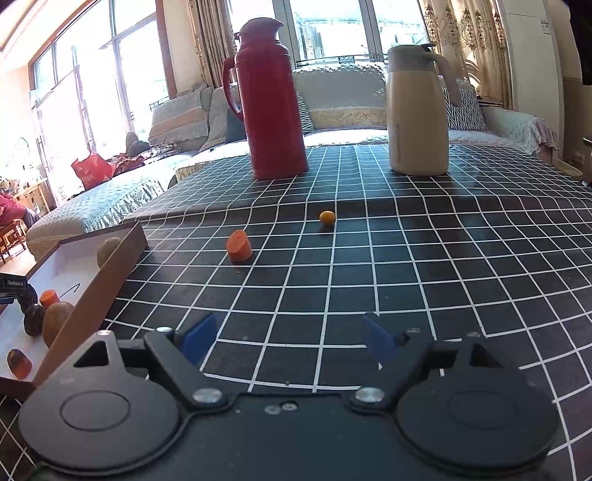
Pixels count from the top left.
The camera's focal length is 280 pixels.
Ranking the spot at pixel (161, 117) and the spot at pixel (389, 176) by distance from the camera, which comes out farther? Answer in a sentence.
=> Between the spot at pixel (161, 117) and the spot at pixel (389, 176), the more distant from the lens is the spot at pixel (161, 117).
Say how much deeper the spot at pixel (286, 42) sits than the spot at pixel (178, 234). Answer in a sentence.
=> The depth gap between the spot at pixel (178, 234) and the farther spot at pixel (286, 42) is 59.2 inches.
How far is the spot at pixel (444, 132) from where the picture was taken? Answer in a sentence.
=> Seen from the camera, the spot at pixel (444, 132) lies at a depth of 16.8 inches.
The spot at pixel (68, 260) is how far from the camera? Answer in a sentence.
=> From the lens, the spot at pixel (68, 260) is about 15.6 inches away.
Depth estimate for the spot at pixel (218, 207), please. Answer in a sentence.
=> By my estimate, the spot at pixel (218, 207) is 18.5 inches from the camera.
